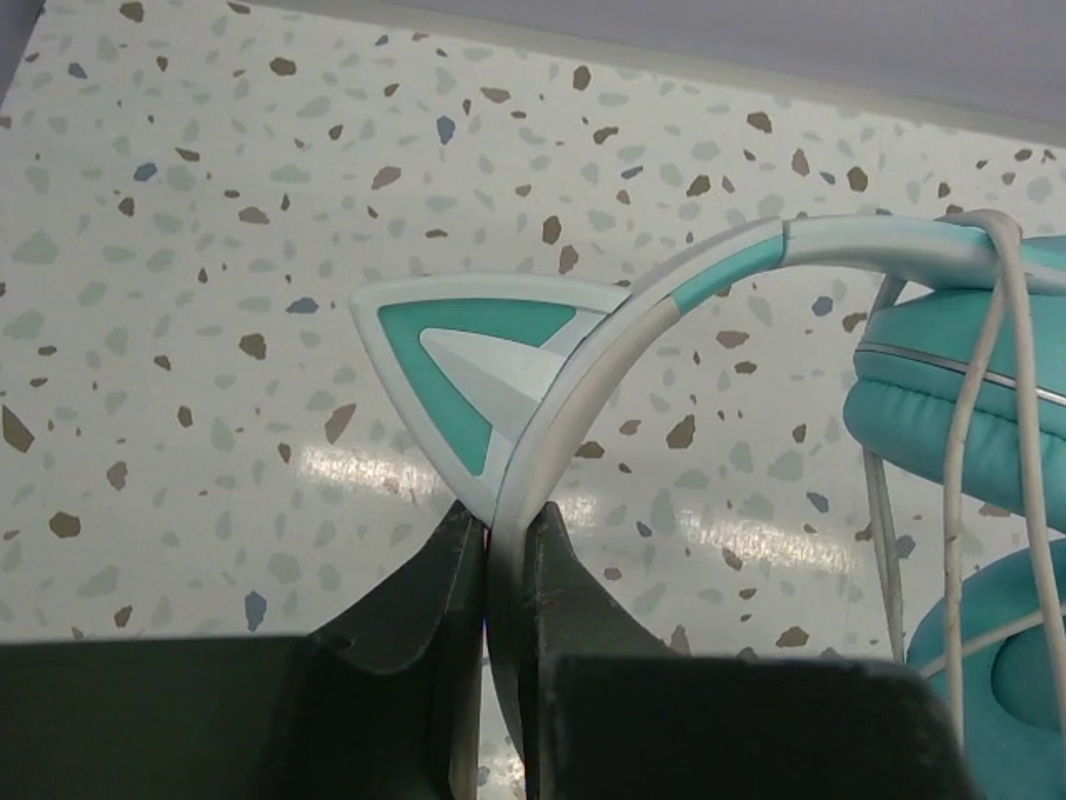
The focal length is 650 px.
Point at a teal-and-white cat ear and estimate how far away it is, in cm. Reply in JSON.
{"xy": [468, 350], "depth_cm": 12.2}
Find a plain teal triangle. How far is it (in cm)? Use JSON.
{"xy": [530, 324], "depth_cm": 12.2}
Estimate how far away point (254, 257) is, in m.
0.415
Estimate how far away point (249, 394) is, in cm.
39.6
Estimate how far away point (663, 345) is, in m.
0.412
